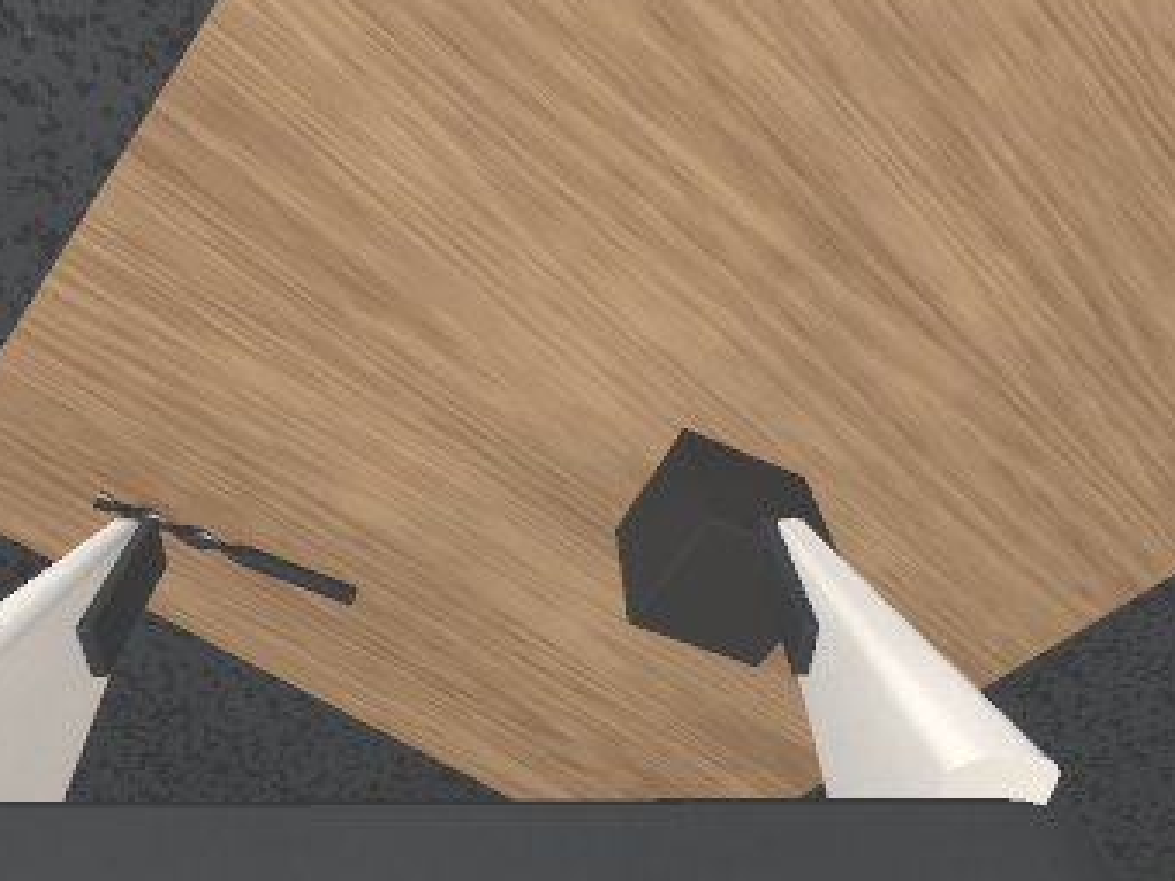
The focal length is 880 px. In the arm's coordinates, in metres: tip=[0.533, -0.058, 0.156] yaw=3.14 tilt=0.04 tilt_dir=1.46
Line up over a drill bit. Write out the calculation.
Drill bit: at (236, 551)
Going straight down, the gripper lands at: (486, 270)
Offset right in the image ~ -0.084 m
Offset up in the image ~ -0.097 m
Image right, in the arm's axes = (cos(yaw), sin(yaw)) = (cos(3.14), sin(3.14)) = (-1.000, 0.002)
Image up, in the arm's axes = (-sin(yaw), cos(yaw)) = (-0.002, -1.000)
Move = offset right * image right + offset up * image up = -0.084 * (-1.000, 0.002) + (-0.097) * (-0.002, -1.000) = (0.084, 0.097) m
New position = tip + move = (0.533, -0.058) + (0.084, 0.097) = (0.617, 0.039) m
Distance to move = sqrt(0.084**2 + 0.097**2) = 0.128 m
Lined up before the move (within 0.02 m)? 0.128 >= 0.02, so no
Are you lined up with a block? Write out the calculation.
Block: at (706, 547)
Going straight down, the gripper lands at: (486, 270)
Offset right in the image ~ 0.059 m
Offset up in the image ~ -0.061 m
Image right, in the arm's axes = (cos(yaw), sin(yaw)) = (cos(3.14), sin(3.14)) = (-1.000, 0.002)
Image up, in the arm's axes = (-sin(yaw), cos(yaw)) = (-0.002, -1.000)
Move = offset right * image right + offset up * image up = 0.059 * (-1.000, 0.002) + (-0.061) * (-0.002, -1.000) = (-0.059, 0.061) m
New position = tip + move = (0.533, -0.058) + (-0.059, 0.061) = (0.474, 0.003) m
Distance to move = sqrt((-0.059)**2 + 0.061**2) = 0.085 m
Lined up (within 0.02 m)? 0.085 >= 0.02, so no
